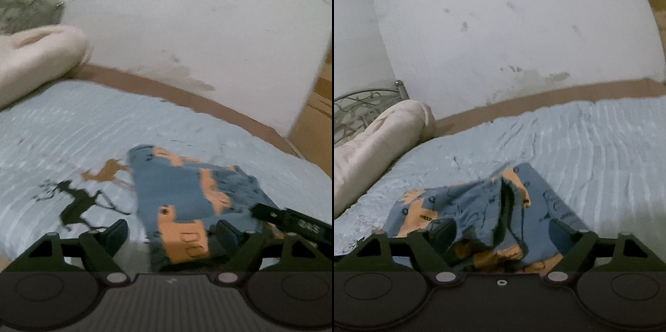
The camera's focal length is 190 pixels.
depth of the light blue bedspread seen at x=68, y=133
Give it in centimetres. Format: JSON Answer: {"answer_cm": 32.4}
In terms of distance from the camera, by what margin does the point at x=110, y=39 exceed the point at x=35, y=117? Give it in centimetres. Format: JSON Answer: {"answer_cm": 91.8}
Verify: the point at x=86, y=114 has smaller depth from the camera than the point at x=62, y=92. Format: JSON Answer: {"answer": true}
Which is more close to camera, the point at x=290, y=101 or the point at x=122, y=207? Format: JSON Answer: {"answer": "point at x=122, y=207"}
Say whether the point at x=159, y=65 is located less than 260 cm from the camera that shot this. Format: JSON Answer: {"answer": true}
